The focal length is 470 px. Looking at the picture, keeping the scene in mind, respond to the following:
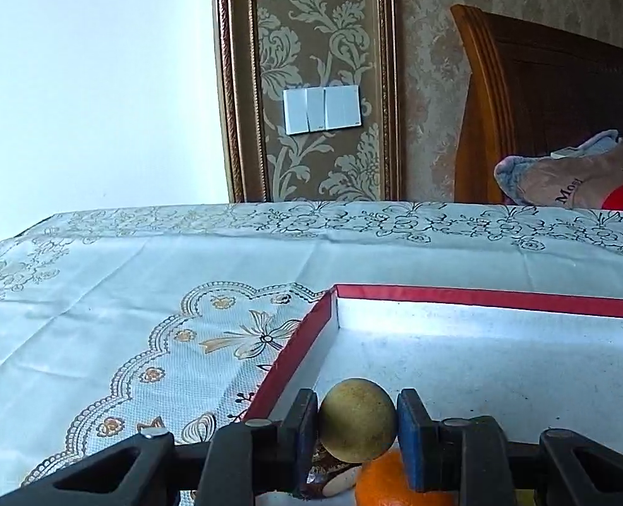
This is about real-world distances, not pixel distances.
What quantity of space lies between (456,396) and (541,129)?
1182 millimetres

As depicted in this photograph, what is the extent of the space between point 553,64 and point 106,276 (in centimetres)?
135.7

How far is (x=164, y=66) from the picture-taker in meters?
0.793

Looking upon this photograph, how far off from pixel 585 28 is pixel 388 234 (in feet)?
5.089

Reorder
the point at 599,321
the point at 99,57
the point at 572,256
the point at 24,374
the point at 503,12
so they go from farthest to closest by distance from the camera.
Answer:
the point at 503,12 > the point at 99,57 > the point at 572,256 > the point at 24,374 > the point at 599,321

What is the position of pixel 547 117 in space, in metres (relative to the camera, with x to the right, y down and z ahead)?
(0.674, -0.408, 1.216)

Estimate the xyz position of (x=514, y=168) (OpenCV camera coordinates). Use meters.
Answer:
(0.498, -0.217, 1.088)

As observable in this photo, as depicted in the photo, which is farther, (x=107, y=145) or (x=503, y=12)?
(x=503, y=12)

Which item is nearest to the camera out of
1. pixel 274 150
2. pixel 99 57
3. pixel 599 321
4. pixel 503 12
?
pixel 599 321

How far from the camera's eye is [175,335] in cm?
34.4

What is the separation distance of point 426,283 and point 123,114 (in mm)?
662

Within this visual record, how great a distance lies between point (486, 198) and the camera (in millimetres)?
1164

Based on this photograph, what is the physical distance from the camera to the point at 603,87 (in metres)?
1.401

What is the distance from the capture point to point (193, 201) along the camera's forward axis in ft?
2.929

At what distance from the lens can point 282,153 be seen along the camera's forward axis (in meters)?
0.924

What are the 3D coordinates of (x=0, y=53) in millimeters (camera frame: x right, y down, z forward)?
(-564, -365, 661)

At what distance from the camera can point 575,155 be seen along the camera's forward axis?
120.0cm

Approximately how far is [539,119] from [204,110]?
917mm

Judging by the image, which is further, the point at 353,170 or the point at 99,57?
the point at 353,170

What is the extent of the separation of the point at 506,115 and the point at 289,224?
0.818 m

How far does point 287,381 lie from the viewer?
252 mm

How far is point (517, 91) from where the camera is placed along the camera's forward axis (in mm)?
1129

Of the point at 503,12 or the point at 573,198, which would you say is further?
the point at 503,12
